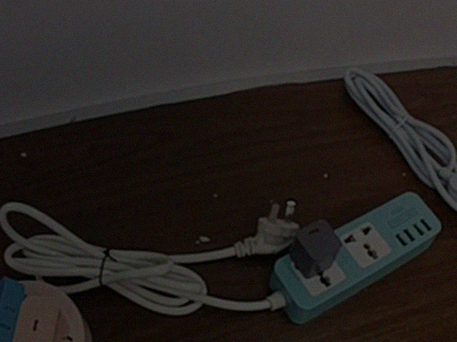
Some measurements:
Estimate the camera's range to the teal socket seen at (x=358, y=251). Approx. 0.379 m.
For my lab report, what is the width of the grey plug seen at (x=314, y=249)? Approx. 0.042 m.
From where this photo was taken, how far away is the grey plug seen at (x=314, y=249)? Approx. 0.343 m.
